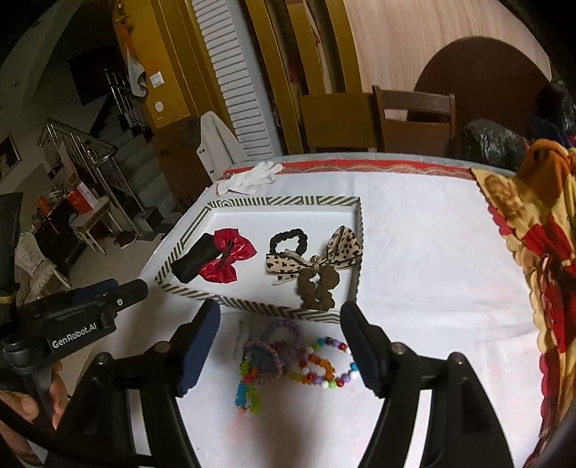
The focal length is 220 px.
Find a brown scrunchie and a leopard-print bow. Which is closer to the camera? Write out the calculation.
Brown scrunchie: at (319, 288), depth ≈ 28.1 cm
Leopard-print bow: at (315, 260), depth ≈ 32.3 cm
Compare the depths: 28.1 < 32.3
Answer: brown scrunchie
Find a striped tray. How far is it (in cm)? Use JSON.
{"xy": [281, 201], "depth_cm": 43.0}
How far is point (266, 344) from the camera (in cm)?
24.1
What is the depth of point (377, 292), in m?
0.28
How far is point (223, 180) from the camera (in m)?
0.62
